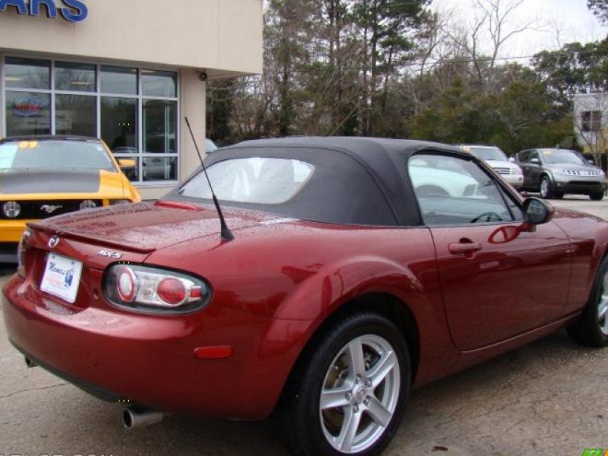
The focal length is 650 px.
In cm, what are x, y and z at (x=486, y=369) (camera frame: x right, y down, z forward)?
(118, 92, 421)

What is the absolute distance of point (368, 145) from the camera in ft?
11.1

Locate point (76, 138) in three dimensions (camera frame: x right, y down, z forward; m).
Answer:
(-3.01, -1.18, 8.52)

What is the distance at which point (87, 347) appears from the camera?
253 centimetres

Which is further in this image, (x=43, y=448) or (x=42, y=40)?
(x=42, y=40)

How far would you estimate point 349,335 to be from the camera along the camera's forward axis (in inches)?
108

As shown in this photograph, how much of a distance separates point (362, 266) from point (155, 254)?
2.90 feet

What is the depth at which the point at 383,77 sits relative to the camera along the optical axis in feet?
145

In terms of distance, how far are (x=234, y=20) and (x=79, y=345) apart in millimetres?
14000

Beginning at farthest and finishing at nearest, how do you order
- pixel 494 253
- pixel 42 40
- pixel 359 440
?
1. pixel 42 40
2. pixel 494 253
3. pixel 359 440

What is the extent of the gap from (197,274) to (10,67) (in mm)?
12202

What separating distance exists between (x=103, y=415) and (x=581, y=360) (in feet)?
10.2

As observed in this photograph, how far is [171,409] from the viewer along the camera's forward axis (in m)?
2.47

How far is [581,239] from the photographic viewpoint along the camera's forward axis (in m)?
4.28

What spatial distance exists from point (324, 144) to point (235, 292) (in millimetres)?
1263

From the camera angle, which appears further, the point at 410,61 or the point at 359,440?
the point at 410,61

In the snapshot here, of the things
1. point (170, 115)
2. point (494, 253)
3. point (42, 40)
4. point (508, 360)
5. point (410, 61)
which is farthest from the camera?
point (410, 61)

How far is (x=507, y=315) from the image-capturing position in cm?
363

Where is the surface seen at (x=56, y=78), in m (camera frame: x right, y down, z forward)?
(-5.17, -3.12, 13.46)

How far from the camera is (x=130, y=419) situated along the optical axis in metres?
2.54

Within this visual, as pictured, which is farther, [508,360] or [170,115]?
[170,115]

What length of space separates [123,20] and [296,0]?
74.3 ft

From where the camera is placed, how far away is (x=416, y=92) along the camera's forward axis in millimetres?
44930
